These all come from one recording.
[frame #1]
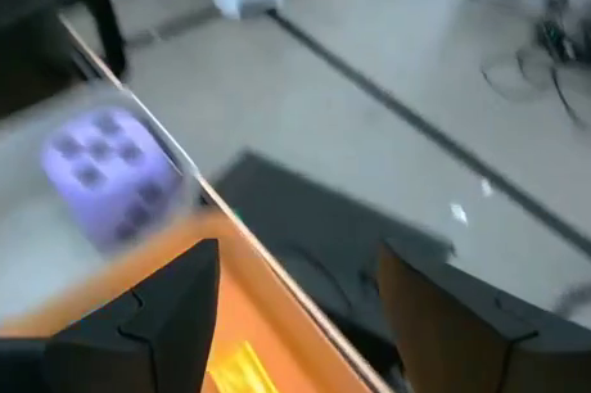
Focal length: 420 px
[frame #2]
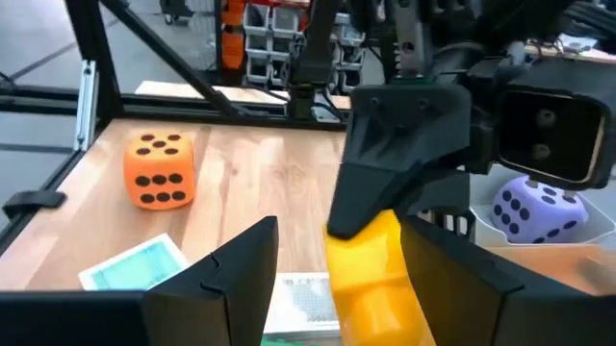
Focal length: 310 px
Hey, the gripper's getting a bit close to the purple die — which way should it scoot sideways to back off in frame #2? left
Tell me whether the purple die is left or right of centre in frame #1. left
